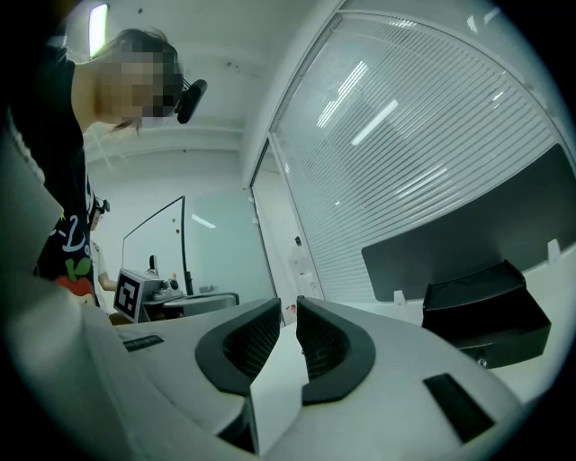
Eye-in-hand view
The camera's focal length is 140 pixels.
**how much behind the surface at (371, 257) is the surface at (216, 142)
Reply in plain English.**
Taking the surface at (371, 257) as the reference, the surface at (216, 142) is farther away by 160.2 centimetres.

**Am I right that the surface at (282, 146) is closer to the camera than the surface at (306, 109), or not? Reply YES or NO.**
NO.

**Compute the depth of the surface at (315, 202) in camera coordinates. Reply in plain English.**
The distance between the lens and the surface at (315, 202) is 78.6 centimetres.

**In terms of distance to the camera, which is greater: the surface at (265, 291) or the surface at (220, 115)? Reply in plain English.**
Between the surface at (265, 291) and the surface at (220, 115), the greater distance from the camera belongs to the surface at (220, 115).

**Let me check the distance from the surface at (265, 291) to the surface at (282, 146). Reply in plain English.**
Going straight from the surface at (265, 291) to the surface at (282, 146) covers 153.0 centimetres.

